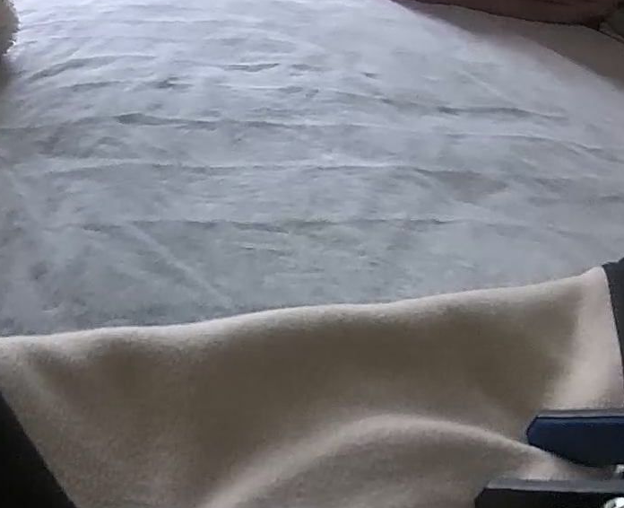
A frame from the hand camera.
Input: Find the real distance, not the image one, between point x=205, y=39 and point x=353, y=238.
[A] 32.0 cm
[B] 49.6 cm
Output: [A] 32.0 cm
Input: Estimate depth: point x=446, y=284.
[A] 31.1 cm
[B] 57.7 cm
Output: [A] 31.1 cm
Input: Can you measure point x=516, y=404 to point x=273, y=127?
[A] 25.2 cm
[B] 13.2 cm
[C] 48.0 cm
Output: [A] 25.2 cm
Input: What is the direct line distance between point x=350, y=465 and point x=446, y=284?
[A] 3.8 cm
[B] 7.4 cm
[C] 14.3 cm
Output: [C] 14.3 cm
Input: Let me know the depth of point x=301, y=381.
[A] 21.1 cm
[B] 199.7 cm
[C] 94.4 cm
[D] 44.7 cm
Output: [A] 21.1 cm
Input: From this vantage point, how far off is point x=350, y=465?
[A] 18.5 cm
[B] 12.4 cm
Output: [A] 18.5 cm
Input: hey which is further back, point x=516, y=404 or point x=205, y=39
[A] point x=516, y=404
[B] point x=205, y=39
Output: [B] point x=205, y=39
